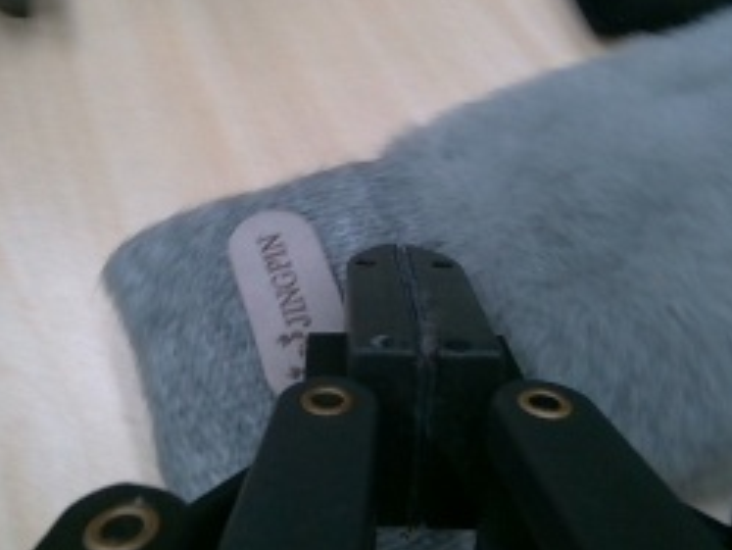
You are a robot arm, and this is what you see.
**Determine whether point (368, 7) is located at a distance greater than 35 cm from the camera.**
No

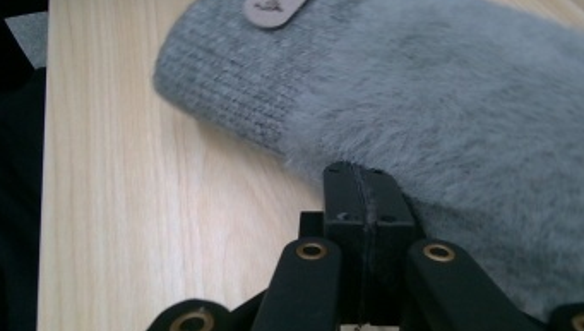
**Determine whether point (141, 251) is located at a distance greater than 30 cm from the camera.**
No

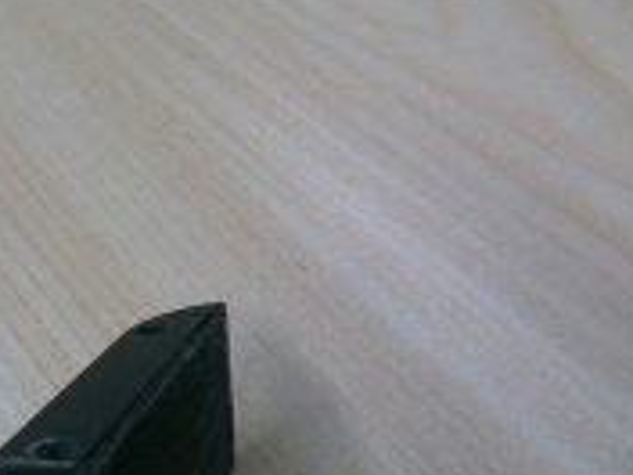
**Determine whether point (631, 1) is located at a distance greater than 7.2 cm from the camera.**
Yes

